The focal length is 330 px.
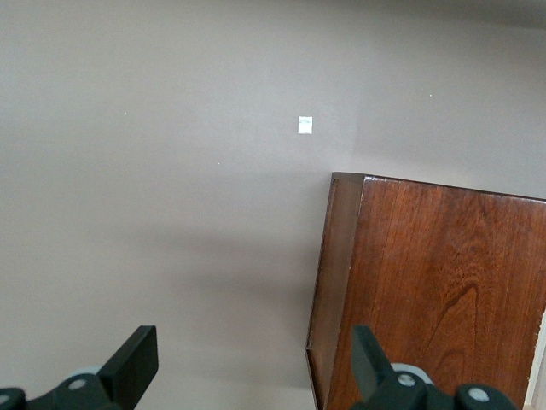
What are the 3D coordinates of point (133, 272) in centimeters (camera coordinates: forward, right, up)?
(60.9, -26.3, -11.8)

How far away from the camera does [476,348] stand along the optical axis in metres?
0.416

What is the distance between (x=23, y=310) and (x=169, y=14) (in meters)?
0.597

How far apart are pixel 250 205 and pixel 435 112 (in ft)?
1.216

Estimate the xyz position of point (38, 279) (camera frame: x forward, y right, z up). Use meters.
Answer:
(0.607, -0.439, -0.131)

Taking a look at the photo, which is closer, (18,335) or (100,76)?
(100,76)

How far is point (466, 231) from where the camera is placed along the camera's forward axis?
397 mm

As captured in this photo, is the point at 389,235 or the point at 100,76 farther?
the point at 100,76

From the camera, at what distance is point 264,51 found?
1.859ft

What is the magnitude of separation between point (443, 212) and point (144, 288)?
516 millimetres

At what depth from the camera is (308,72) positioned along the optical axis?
57.3cm

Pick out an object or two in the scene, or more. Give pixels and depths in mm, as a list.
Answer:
- wooden box [435, 291]: 405 mm

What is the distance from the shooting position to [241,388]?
0.641 metres

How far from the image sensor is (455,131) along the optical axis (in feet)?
1.943

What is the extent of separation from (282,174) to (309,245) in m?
0.139

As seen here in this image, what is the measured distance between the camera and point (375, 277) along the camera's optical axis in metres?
0.400

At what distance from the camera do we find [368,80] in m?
0.577

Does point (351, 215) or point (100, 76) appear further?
point (100, 76)
